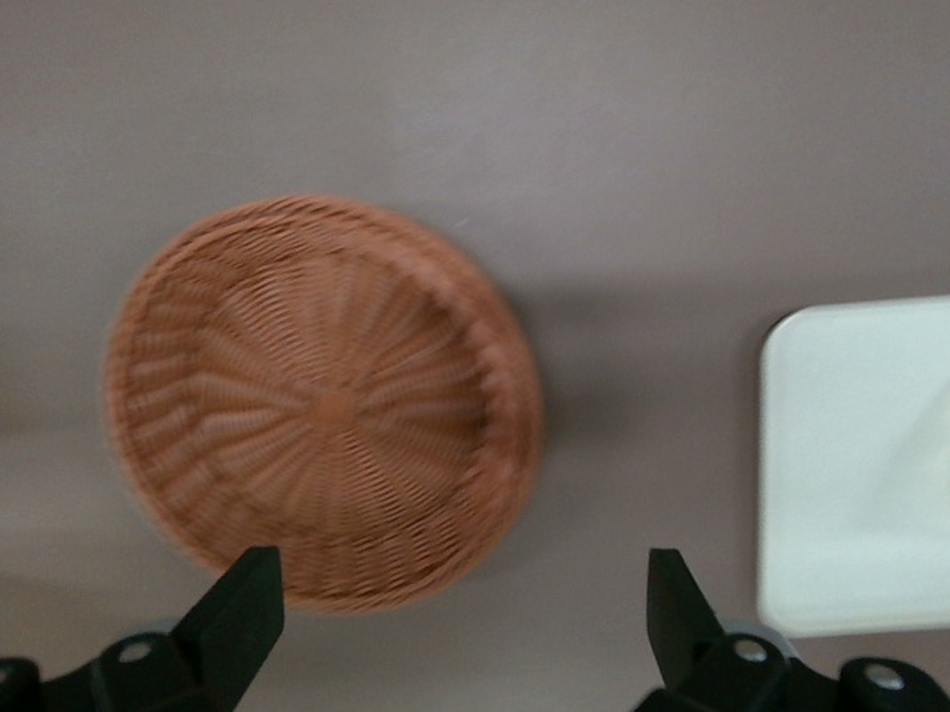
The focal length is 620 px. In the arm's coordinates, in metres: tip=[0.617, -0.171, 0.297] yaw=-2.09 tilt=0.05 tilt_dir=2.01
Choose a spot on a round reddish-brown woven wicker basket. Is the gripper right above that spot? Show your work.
Round reddish-brown woven wicker basket: pixel (325, 389)
Where the gripper would land: (505, 363)
Error right in the picture ≈ -0.134 m
Error up in the picture ≈ -0.029 m
Picture right, in the arm's axes = (cos(yaw), sin(yaw)) = (cos(-2.09), sin(-2.09)) = (-0.496, -0.868)
Picture up, in the arm's axes = (-sin(yaw), cos(yaw)) = (0.868, -0.496)
Move = error right * picture right + error up * picture up = -0.134 * (-0.496, -0.868) + (-0.029) * (0.868, -0.496) = (0.041, 0.131) m
New position = tip + move = (0.617, -0.171) + (0.041, 0.131) = (0.658, -0.040) m
Distance to move = sqrt(0.041^2 + 0.131^2) = 0.137 m
Lined up (within 0.02 m)? 0.137 >= 0.02, so no
